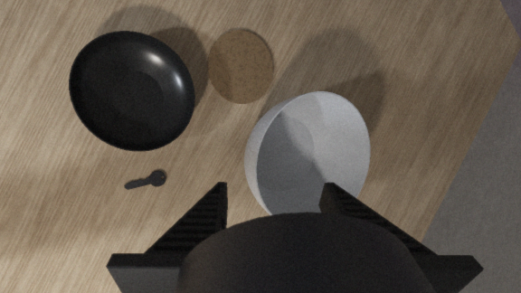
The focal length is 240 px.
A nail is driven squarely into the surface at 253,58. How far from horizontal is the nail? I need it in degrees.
90

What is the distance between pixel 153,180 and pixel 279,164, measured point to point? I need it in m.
0.170

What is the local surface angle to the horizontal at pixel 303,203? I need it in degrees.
66

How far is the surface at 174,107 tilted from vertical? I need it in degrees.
64

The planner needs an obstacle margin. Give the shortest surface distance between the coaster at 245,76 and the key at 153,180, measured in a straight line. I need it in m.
0.119

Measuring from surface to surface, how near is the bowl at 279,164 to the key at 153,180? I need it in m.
0.097

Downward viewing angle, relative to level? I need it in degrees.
63

